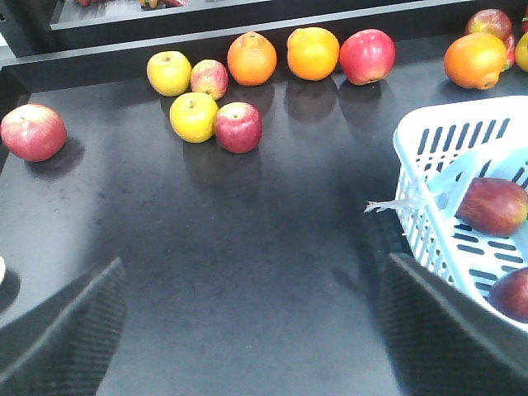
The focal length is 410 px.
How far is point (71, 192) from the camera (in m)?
0.628
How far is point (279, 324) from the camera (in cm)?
47.7
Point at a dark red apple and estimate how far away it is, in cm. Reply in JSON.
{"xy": [237, 120], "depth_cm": 61.2}
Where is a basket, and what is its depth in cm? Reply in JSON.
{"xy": [442, 242], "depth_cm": 37.3}
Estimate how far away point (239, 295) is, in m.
0.503
